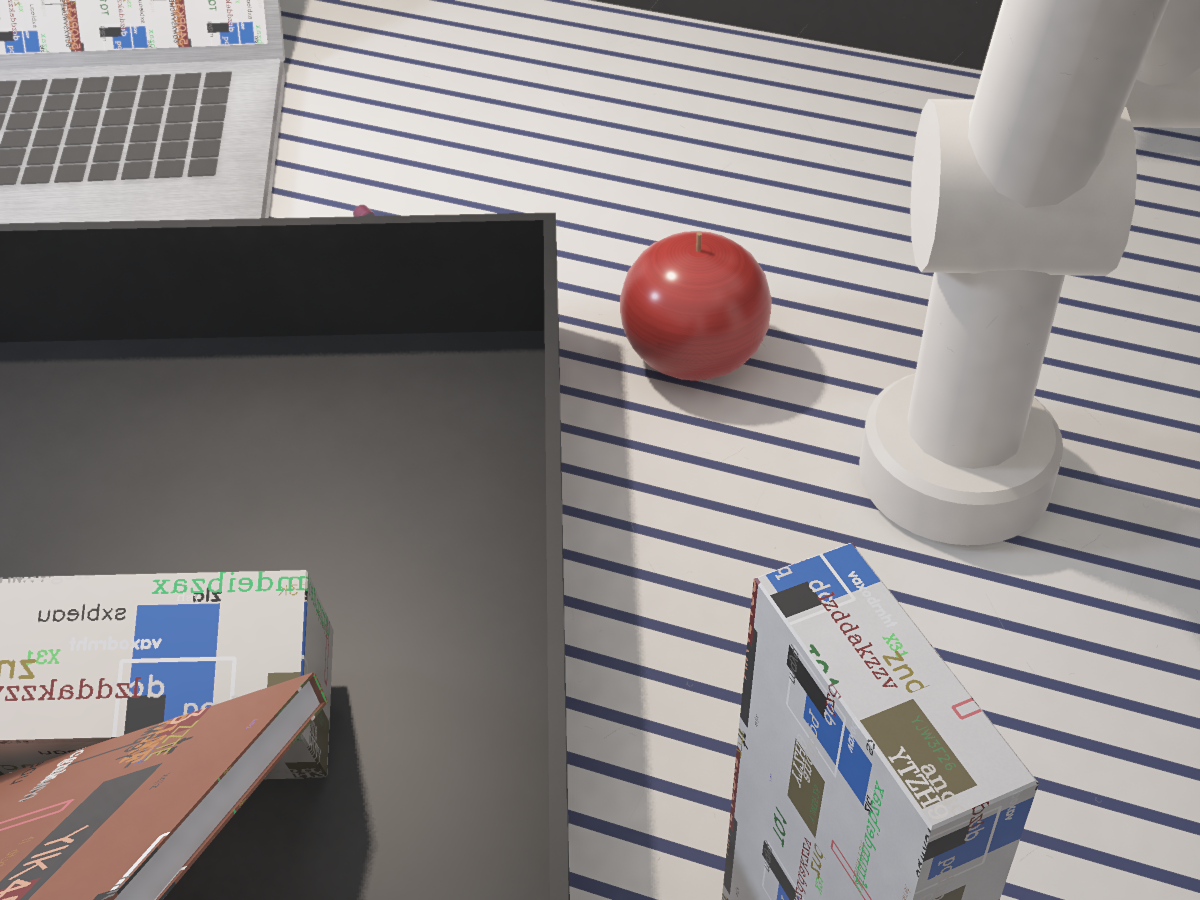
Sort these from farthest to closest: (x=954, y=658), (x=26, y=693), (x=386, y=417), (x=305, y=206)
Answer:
1. (x=305, y=206)
2. (x=386, y=417)
3. (x=954, y=658)
4. (x=26, y=693)

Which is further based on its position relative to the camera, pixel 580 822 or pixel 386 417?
pixel 386 417

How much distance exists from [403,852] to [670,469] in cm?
23.9

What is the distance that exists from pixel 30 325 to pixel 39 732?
1.026 feet

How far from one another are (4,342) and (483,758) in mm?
370

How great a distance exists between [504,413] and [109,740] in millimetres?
284

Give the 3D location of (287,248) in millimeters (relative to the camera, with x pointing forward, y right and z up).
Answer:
(807, -156, 101)

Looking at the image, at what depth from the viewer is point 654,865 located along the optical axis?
0.629 metres

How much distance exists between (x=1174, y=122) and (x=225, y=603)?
44.8 cm

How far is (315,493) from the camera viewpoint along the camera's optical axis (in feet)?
2.516

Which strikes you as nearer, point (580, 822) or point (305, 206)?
point (580, 822)

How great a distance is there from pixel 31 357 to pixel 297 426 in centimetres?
15.4

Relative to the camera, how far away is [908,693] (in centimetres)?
45.3

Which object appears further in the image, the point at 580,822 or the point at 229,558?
the point at 229,558

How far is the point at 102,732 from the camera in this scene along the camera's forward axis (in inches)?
23.22

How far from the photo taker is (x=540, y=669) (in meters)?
0.693

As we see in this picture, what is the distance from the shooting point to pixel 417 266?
0.818 m

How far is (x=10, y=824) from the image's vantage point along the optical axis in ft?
1.740

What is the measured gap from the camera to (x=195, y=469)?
77.8cm

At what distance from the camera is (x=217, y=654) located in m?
0.603

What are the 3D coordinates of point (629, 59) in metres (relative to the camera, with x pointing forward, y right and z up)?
(1.046, 0.019, 0.253)

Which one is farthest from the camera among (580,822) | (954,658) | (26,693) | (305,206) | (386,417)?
(305,206)

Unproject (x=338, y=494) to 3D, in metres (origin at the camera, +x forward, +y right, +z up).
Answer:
(0.766, -0.124, -0.021)
